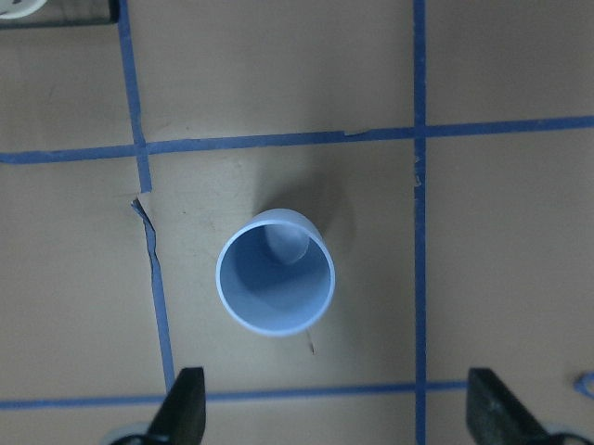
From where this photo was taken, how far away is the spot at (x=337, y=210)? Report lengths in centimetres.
The camera is 37.9 centimetres from the spot at (x=337, y=210).

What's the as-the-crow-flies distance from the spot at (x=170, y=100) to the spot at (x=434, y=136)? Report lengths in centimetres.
Close to 22.5 centimetres.

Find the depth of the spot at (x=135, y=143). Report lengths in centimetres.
36.7 centimetres.

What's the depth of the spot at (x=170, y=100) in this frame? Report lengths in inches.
Close to 14.1 inches.

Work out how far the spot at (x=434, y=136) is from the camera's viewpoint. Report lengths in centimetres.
I'd say 36.6 centimetres.

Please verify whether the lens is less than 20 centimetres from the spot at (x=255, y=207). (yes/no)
no

